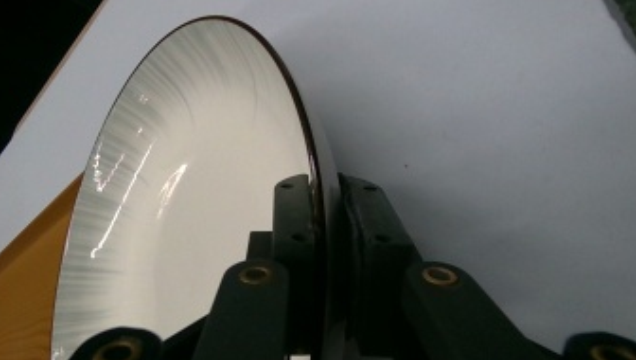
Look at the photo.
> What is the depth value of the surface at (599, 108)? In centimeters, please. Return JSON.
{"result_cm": 10.6}
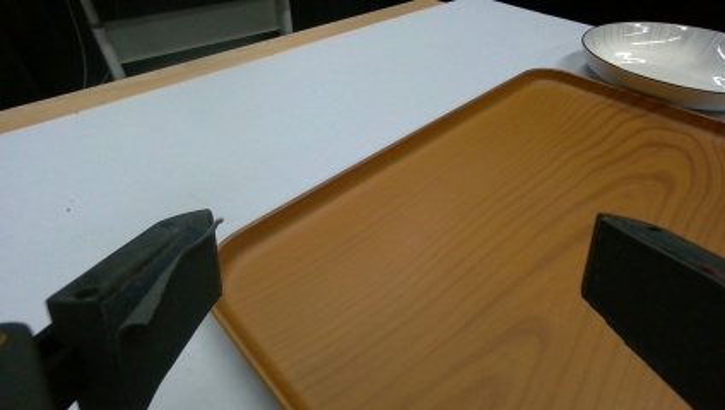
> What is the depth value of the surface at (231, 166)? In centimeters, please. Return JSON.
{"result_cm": 26.9}
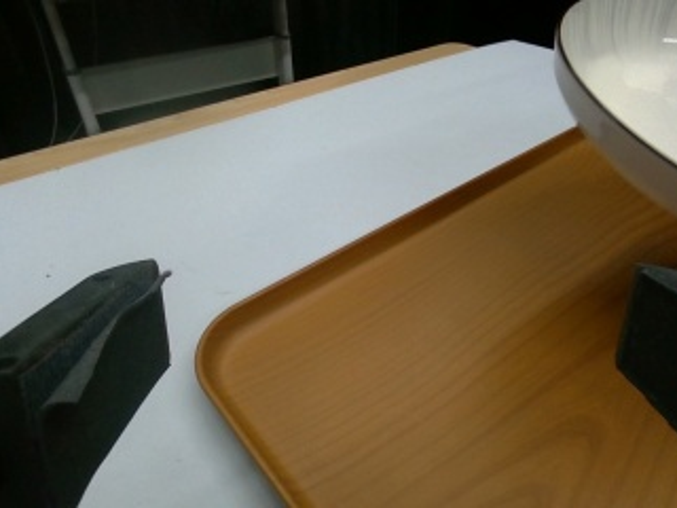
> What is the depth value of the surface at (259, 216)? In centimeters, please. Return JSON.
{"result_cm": 30.7}
